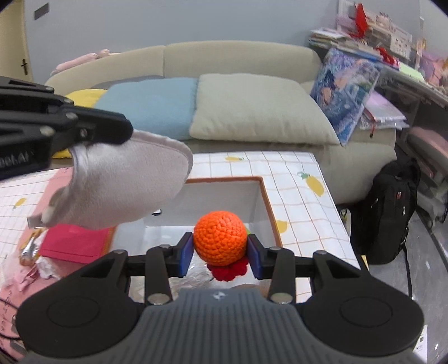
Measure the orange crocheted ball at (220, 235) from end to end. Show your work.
True size ≈ 3.7 cm
Edges: (220, 211), (220, 266)
Size in pixels = 266 - 211 = 55 px
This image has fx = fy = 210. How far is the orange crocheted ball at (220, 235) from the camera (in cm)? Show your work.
Distance from the camera = focal length · true size / size in pixels = 210 · 3.7 / 55 = 14.1 cm
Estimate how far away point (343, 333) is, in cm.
3.6
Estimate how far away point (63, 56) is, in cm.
99.7
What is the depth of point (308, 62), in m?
1.031
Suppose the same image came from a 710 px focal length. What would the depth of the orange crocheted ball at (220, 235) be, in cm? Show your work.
Distance from the camera = focal length · true size / size in pixels = 710 · 3.7 / 55 = 47.8 cm
